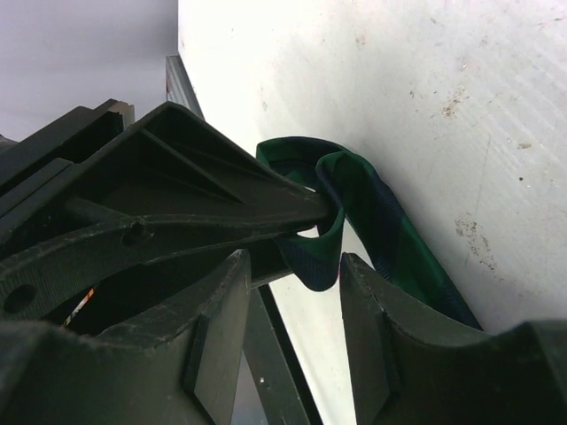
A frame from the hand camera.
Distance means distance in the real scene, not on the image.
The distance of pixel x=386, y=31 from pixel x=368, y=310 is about 12.2 cm.
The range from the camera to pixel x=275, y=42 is 25.5 cm.
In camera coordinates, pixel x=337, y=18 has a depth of 18.6 cm.
